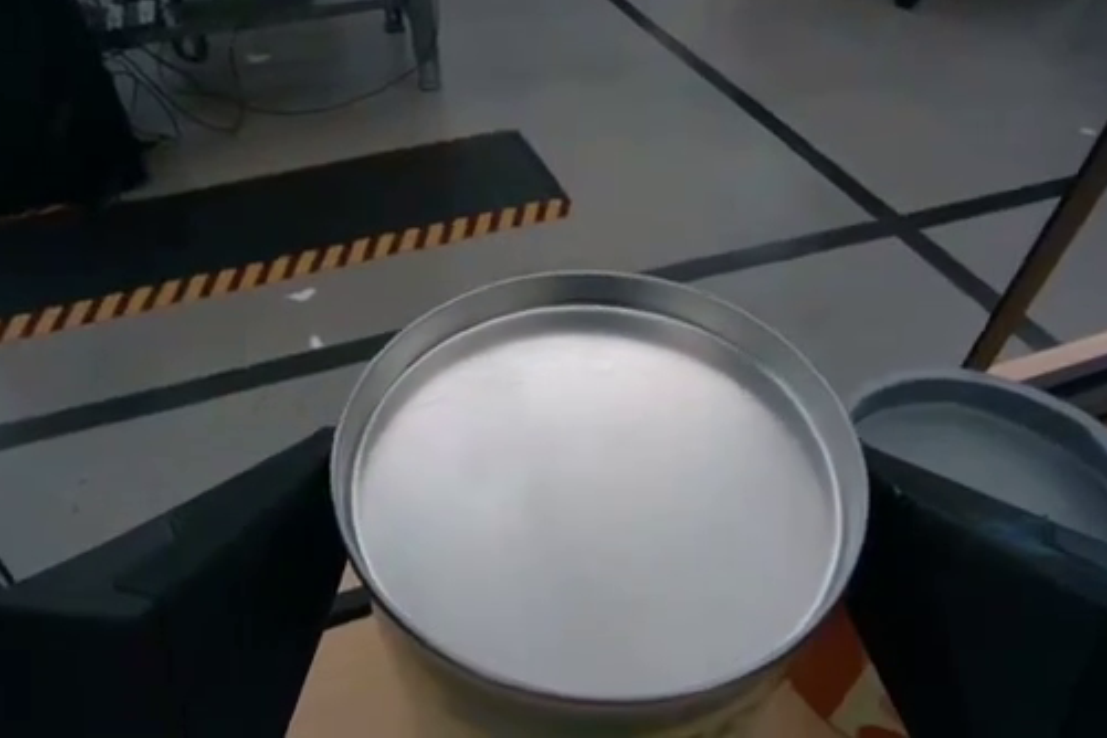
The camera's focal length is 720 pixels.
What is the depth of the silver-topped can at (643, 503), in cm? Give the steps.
Real size ≈ 6.7 cm
Edges: (334, 503), (867, 503)
Size in the image = 867 - 334 = 533 px
Distance = focal length * real size / size in the image = 720 * 6.7 / 533 = 9.1 cm
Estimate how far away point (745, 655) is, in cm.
7.9
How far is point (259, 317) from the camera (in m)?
1.556
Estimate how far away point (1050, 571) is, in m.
0.065
